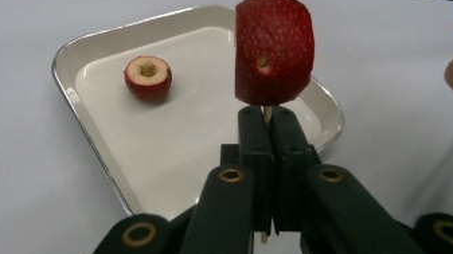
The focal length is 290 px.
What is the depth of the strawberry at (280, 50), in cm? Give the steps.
Actual span ≈ 2.2 cm
Endpoints: (237, 50), (313, 50)
Span in pixels = 313 - 237 = 76 px
Distance = focal length · actual span / span in pixels = 290 · 2.2 / 76 = 8.4 cm
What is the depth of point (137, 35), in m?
0.22
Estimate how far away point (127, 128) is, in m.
0.18
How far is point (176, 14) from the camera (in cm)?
22.8
